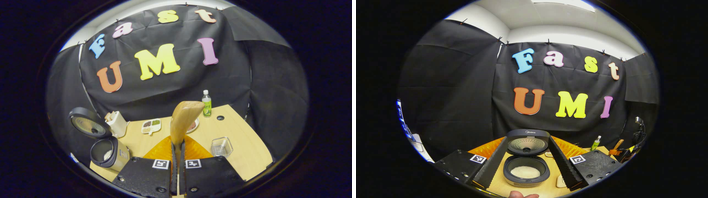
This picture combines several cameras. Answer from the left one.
lens-to-wooden spoon at (183, 118) distance: 9cm.
point (117, 152) vs point (150, 159) depth delta: 20cm.
point (158, 147) or point (144, 116) farther away: Point (144, 116).
depth reading for point (190, 41): 63cm.
the wooden spoon at (183, 118)–point (144, 116) distance: 84cm.
point (208, 123) camera range: 54cm.
spatial distance point (190, 41) to point (150, 159): 90cm.
point (187, 99) depth: 83cm.
